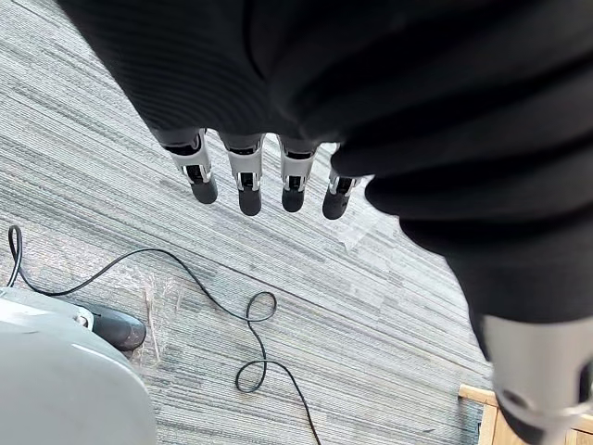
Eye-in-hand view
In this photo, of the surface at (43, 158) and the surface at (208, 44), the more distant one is the surface at (43, 158).
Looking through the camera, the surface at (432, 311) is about 90.1 cm away.
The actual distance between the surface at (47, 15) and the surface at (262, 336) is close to 80.7 cm.
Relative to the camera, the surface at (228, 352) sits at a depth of 61.2 cm.
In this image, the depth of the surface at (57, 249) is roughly 50.9 cm.
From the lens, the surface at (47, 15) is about 54.2 cm away.
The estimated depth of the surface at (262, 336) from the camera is 65.3 cm.
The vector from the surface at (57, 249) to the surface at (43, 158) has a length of 17.4 cm.
